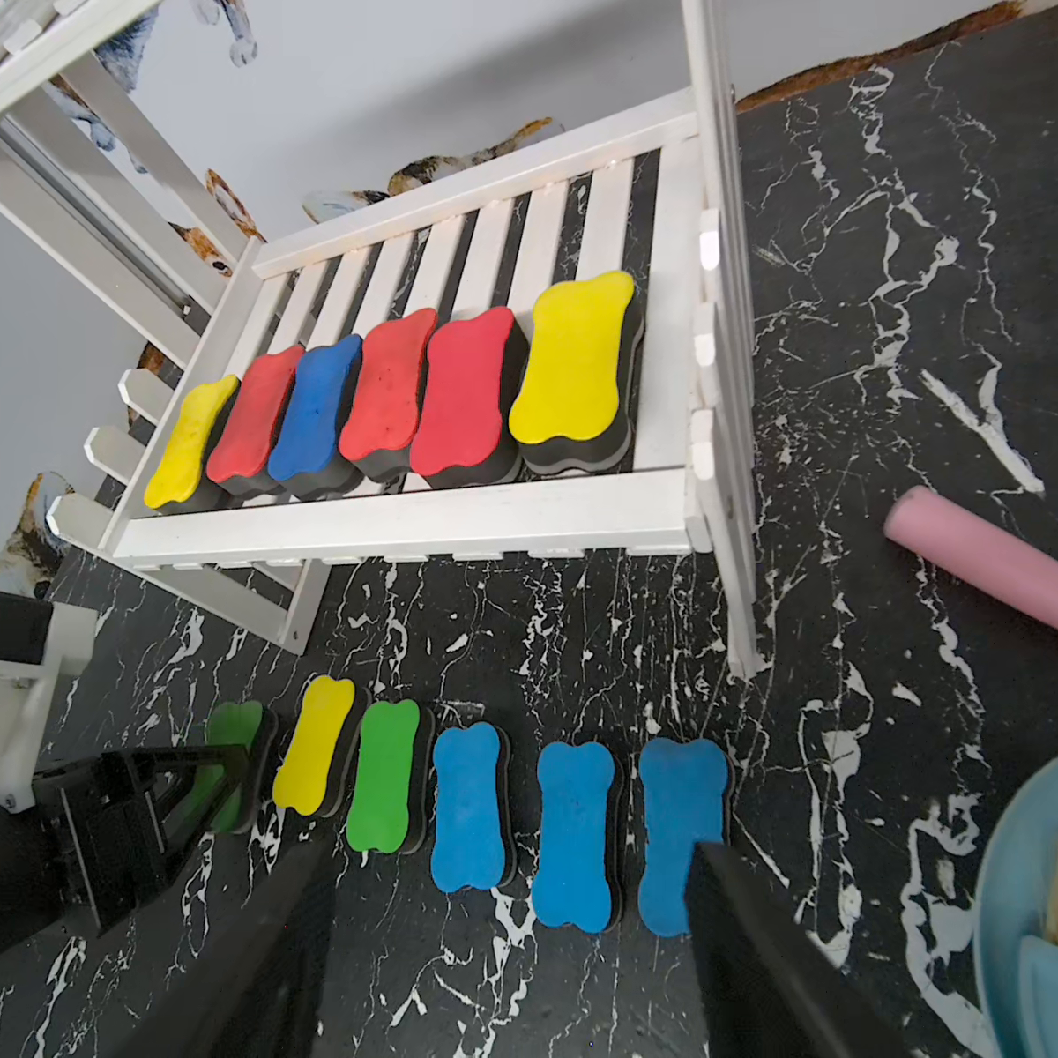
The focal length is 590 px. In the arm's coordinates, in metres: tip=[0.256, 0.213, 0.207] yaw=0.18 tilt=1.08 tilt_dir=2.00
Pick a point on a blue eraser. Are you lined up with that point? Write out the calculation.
Blue eraser: pixel (687, 773)
Where the gripper would land if lowered straight down: (725, 915)
Error right in the image ≈ -0.004 m
Error up in the image ≈ 0.050 m
Image right, in the arm's axes = (cos(yaw), sin(yaw)) = (cos(0.18), sin(0.18)) = (0.984, 0.179)
Image up, in the arm's axes = (-sin(yaw), cos(yaw)) = (-0.179, 0.984)
Move = error right × image right + error up × image up = -0.004 × (0.984, 0.179) + 0.050 × (-0.179, 0.984) = (-0.013, 0.048) m
Goal = tip + move = (0.256, 0.213) + (-0.013, 0.048) = (0.243, 0.261) m
Distance to move = √((-0.013)² + 0.048²) = 0.050 m
Lined up (within 0.02 m)? 0.050 ≥ 0.02, so no
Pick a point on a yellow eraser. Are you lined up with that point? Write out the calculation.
Yellow eraser: pixel (316, 762)
Where the gripper would land if lowered straight down: (725, 915)
Error right in the image ≈ -0.211 m
Error up in the image ≈ 0.072 m
Image right, in the arm's axes = (cos(yaw), sin(yaw)) = (cos(0.18), sin(0.18)) = (0.984, 0.179)
Image up, in the arm's axes = (-sin(yaw), cos(yaw)) = (-0.179, 0.984)
Move = error right × image right + error up × image up = -0.211 × (0.984, 0.179) + 0.072 × (-0.179, 0.984) = (-0.221, 0.033) m
Goal = tip + move = (0.256, 0.213) + (-0.221, 0.033) = (0.035, 0.246) m
Distance to move = √((-0.221)² + 0.033²) = 0.223 m
Lined up (within 0.02 m)? 0.223 ≥ 0.02, so no
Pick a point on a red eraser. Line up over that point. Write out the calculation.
Red eraser: pixel (257, 413)
Where the gripper would land if lowered straight down: (725, 915)
Error right in the image ≈ -0.154 m
Error up in the image ≈ 0.185 m
Image right, in the arm's axes = (cos(yaw), sin(yaw)) = (cos(0.18), sin(0.18)) = (0.984, 0.179)
Image up, in the arm's axes = (-sin(yaw), cos(yaw)) = (-0.179, 0.984)
Move = error right × image right + error up × image up = -0.154 × (0.984, 0.179) + 0.185 × (-0.179, 0.984) = (-0.185, 0.154) m
Goal = tip + move = (0.256, 0.213) + (-0.185, 0.154) = (0.071, 0.367) m
Distance to move = √((-0.185)² + 0.154²) = 0.241 m
Lined up before moving (within 0.02 m)? 0.241 ≥ 0.02, so no
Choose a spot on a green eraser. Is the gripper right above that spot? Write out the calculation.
Green eraser: pixel (387, 828)
Where the gripper would land if lowered straight down: (725, 915)
Error right in the image ≈ -0.158 m
Error up in the image ≈ 0.037 m
Image right, in the arm's axes = (cos(yaw), sin(yaw)) = (cos(0.18), sin(0.18)) = (0.984, 0.179)
Image up, in the arm's axes = (-sin(yaw), cos(yaw)) = (-0.179, 0.984)
Move = error right × image right + error up × image up = -0.158 × (0.984, 0.179) + 0.037 × (-0.179, 0.984) = (-0.162, 0.008) m
Goal = tip + move = (0.256, 0.213) + (-0.162, 0.008) = (0.094, 0.221) m
Distance to move = √((-0.162)² + 0.008²) = 0.162 m
Lined up (within 0.02 m)? 0.162 ≥ 0.02, so no
